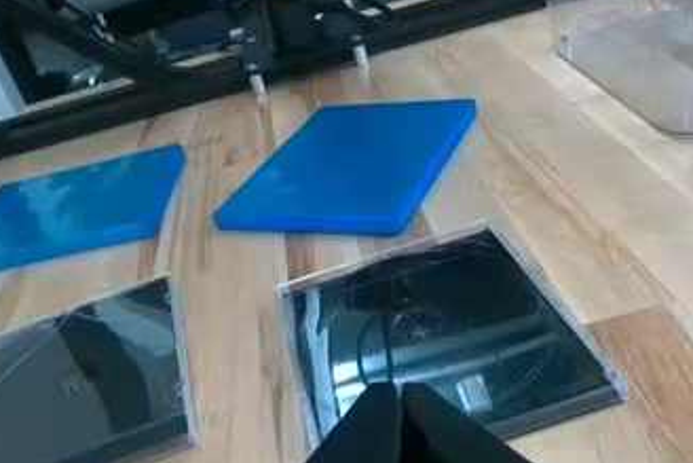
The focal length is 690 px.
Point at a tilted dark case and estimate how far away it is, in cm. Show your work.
Pixel: (451, 332)
Edges: (304, 384), (566, 310)
Size in pixels = √((566 − 304)² + (384 − 310)²) = 272 px
Physical size ≈ 12.7 cm
Depth = focal length × physical size ÷ size in pixels = 690 × 12.7 ÷ 272 = 32.2 cm
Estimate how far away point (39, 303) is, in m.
0.441
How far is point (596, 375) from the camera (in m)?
0.281
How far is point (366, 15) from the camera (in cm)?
69.3
